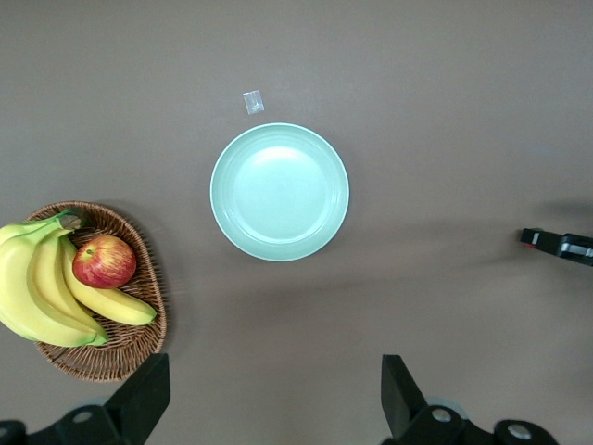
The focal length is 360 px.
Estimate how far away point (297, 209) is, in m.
0.54
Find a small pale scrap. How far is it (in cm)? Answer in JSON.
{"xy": [254, 102], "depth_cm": 51.5}
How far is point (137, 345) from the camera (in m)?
0.55
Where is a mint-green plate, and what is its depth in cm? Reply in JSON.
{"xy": [279, 184], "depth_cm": 53.0}
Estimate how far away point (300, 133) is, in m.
0.51
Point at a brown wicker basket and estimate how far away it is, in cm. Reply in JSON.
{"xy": [109, 362], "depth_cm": 55.7}
